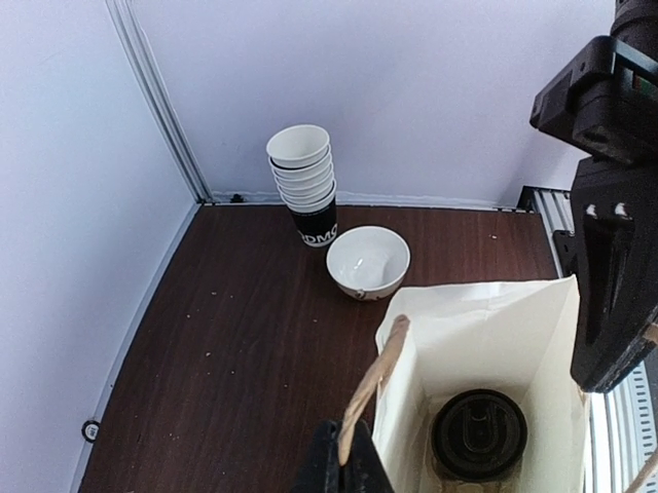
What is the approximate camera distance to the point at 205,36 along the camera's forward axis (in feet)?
1.549

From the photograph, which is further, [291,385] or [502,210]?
[502,210]

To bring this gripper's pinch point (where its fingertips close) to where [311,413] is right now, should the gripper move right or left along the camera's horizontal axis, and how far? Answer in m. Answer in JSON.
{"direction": "left", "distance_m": 0.036}

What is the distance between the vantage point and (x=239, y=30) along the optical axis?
463 mm

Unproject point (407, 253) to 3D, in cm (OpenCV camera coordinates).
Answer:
(9.8, -0.6, 47.9)

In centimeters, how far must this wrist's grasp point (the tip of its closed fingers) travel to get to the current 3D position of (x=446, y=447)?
23.2

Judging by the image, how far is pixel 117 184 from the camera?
0.509 m

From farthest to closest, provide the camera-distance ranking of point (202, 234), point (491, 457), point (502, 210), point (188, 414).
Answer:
1. point (202, 234)
2. point (502, 210)
3. point (188, 414)
4. point (491, 457)

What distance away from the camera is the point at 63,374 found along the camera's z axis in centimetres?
39.4

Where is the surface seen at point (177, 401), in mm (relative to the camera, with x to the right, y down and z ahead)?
(-236, 212, 442)

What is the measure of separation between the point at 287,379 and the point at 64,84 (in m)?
0.554

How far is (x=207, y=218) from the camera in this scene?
2.253 ft

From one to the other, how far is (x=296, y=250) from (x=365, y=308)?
169 millimetres

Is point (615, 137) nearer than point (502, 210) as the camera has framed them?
Yes

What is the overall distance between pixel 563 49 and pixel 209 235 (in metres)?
0.718

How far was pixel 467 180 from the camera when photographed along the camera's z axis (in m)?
0.633

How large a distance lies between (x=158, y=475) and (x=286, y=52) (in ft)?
2.182

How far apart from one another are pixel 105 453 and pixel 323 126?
0.663 meters

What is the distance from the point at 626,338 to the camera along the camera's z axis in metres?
0.082

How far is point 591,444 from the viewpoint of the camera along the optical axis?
0.322 metres

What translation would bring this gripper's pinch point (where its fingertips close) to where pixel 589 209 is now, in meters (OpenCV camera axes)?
(0.095, -0.071, 0.014)

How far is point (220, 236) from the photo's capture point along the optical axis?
0.646 m

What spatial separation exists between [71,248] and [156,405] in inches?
10.74

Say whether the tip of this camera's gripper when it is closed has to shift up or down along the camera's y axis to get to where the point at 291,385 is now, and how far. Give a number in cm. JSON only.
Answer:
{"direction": "down", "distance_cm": 12.1}

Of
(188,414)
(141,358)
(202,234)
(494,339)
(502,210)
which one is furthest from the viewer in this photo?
(202,234)

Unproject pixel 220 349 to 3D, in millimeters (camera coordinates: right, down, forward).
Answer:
(-178, 140, 491)

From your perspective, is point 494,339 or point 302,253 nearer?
point 494,339
